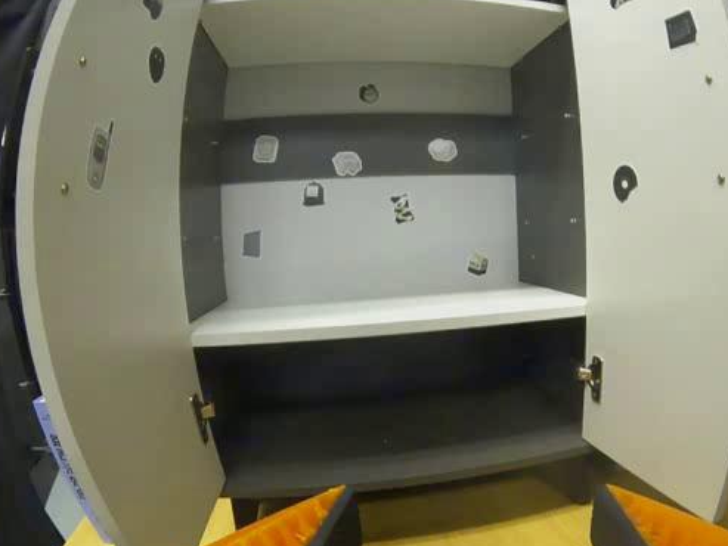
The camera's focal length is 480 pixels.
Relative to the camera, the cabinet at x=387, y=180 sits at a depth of 74.1 cm.
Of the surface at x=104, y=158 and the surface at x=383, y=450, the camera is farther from the surface at x=383, y=450.
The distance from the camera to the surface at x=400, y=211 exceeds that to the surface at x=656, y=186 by 38.2 cm.
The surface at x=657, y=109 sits 34.7 cm from the camera.
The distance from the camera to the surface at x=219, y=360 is 60.9 cm.
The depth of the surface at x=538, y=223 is 66.7 cm.
